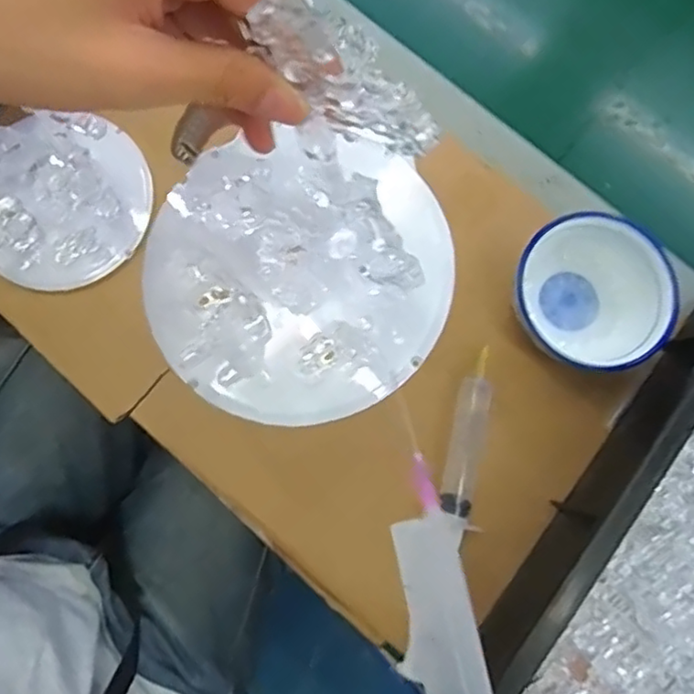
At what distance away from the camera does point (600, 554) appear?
1.165 ft

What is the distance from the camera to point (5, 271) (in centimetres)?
42.0

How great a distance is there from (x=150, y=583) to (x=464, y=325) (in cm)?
31.7

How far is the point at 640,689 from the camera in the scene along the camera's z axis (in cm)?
42.3

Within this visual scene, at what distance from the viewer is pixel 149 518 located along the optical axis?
52.7 cm

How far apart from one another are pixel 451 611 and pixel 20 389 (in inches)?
16.26

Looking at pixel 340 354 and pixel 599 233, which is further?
pixel 599 233

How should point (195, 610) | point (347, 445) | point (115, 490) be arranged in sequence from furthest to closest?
point (115, 490) > point (195, 610) > point (347, 445)

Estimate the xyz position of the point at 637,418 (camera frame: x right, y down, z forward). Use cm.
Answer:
(19.1, 4.5, 44.8)

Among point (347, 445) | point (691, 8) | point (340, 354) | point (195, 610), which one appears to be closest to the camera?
point (340, 354)

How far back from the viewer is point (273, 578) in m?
0.573

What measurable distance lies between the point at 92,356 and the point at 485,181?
0.310 metres

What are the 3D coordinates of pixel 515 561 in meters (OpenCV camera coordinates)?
(0.105, 0.135, 0.430)

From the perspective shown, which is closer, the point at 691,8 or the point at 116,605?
the point at 116,605

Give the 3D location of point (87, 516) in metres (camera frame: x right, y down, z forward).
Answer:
(-0.225, 0.144, 0.541)

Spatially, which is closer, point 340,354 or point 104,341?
point 340,354

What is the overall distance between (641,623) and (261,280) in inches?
13.41

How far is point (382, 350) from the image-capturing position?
257mm

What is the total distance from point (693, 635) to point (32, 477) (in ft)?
1.548

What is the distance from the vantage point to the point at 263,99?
0.182 m

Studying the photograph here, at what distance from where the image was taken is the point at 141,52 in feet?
0.524

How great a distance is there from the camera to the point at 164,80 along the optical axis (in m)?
0.169

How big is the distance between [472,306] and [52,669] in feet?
1.211
